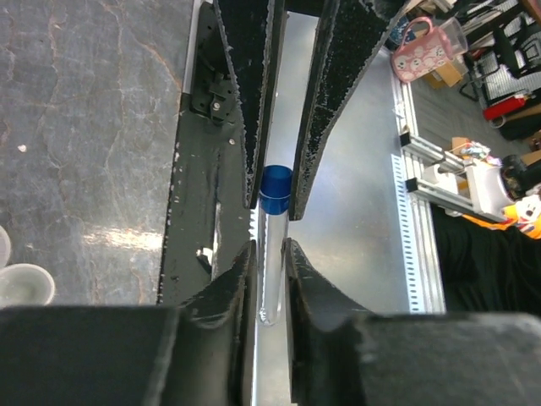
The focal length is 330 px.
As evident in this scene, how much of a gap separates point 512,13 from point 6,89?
4.178 m

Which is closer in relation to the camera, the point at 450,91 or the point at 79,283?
the point at 79,283

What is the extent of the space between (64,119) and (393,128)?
25.66 inches

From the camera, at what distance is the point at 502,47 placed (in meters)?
3.288

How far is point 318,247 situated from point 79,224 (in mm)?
331

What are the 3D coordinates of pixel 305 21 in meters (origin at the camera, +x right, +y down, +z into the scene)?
(0.062, -0.373, 0.671)

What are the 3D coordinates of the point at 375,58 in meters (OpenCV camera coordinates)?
(0.246, -0.356, 0.805)

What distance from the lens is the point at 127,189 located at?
0.375 metres

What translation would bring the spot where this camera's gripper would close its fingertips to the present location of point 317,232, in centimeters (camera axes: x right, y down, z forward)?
(6.9, 2.6, 38.1)

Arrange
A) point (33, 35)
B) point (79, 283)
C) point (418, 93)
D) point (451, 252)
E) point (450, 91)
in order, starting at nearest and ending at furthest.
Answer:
1. point (79, 283)
2. point (33, 35)
3. point (451, 252)
4. point (418, 93)
5. point (450, 91)

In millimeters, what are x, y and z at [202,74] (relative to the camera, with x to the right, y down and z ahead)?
(-103, -184, 468)

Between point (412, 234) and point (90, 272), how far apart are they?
1.958 feet

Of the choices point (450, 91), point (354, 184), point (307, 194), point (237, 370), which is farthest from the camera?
point (450, 91)

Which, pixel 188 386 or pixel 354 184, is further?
pixel 354 184

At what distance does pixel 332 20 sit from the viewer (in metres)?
0.080

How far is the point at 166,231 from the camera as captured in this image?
15.33 inches

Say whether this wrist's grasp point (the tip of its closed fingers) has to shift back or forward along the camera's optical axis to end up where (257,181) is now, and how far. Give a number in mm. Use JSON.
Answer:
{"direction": "back", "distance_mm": 36}

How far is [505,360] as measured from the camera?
0.100 feet

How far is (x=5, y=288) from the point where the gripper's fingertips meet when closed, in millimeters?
257

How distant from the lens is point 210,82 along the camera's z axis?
1.552ft

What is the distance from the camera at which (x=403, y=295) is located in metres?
0.621

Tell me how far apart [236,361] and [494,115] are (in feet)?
14.264

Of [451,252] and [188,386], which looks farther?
[451,252]

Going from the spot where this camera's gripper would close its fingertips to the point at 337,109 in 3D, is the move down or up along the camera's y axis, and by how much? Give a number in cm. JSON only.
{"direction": "up", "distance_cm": 4.5}

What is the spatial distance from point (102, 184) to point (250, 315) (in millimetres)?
323

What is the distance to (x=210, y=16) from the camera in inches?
19.80

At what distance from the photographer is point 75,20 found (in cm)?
39.1
